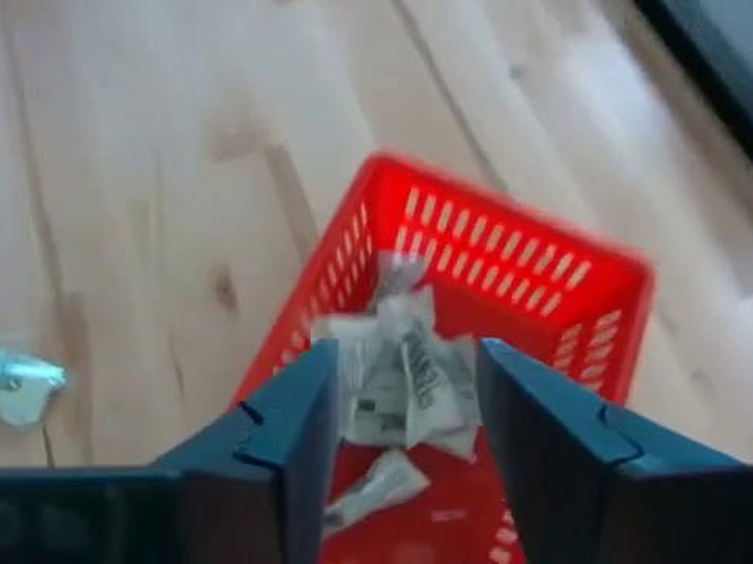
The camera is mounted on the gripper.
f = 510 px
The red basket near (531, 274) is located 4.5 in from the end effector's fingertips.
